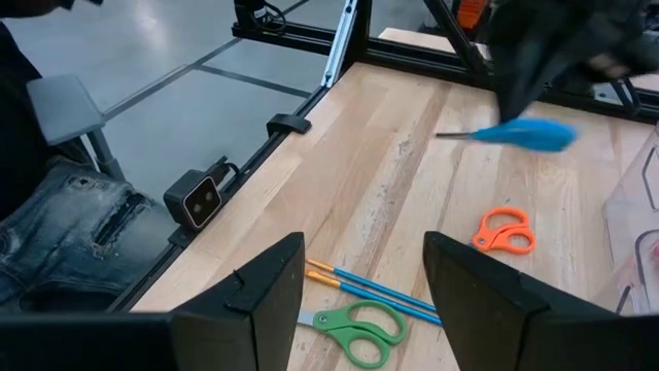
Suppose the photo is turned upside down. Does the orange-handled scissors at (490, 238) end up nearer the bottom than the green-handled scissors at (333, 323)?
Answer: yes
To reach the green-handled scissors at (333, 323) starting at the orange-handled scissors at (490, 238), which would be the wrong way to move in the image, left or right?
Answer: right
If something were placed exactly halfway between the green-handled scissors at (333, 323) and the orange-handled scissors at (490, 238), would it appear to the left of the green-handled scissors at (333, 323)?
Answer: no
